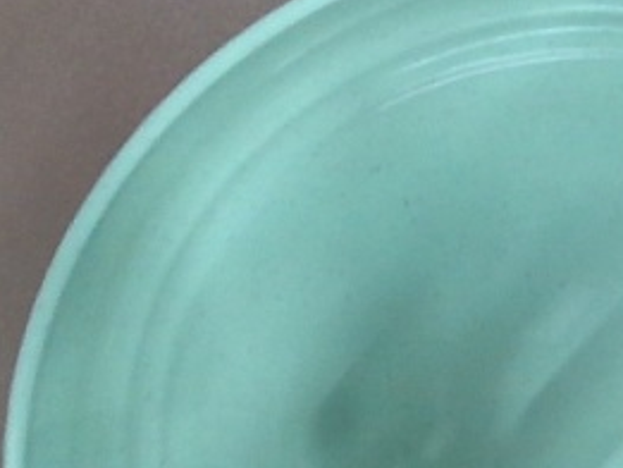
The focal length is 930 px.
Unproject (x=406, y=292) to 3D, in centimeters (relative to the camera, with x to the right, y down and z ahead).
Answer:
(1.8, 1.1, 16.9)

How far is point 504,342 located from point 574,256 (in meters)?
0.020

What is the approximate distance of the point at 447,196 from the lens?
165mm

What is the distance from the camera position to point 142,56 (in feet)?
0.557

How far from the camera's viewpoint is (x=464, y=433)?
173 mm

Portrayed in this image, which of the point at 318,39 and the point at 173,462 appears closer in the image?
the point at 318,39

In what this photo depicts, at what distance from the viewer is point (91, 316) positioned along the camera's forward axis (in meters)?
0.160

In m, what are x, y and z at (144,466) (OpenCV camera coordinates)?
(-0.030, 0.043, 0.174)

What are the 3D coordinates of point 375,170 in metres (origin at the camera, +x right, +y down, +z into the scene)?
(0.012, -0.011, 0.164)

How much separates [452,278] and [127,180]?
60 mm

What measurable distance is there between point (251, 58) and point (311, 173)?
2.7cm

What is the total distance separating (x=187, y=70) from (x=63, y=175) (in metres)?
0.030

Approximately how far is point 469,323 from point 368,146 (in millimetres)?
38

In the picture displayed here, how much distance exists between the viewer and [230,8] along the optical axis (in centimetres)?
16.7

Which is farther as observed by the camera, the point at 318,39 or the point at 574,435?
the point at 574,435

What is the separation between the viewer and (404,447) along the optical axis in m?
0.175

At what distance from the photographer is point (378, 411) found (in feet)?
0.570

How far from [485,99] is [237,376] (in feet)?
0.223

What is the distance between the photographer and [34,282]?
7.08 inches

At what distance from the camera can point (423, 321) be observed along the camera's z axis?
170 mm
